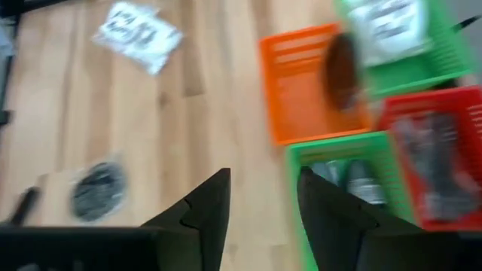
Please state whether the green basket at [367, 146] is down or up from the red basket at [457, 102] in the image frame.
Down.
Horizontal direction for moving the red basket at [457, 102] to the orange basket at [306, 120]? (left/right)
Left.
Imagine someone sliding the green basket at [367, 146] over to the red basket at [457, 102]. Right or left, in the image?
Right.
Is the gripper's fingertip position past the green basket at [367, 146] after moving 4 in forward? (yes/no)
No.
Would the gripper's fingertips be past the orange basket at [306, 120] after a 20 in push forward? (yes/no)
Yes.
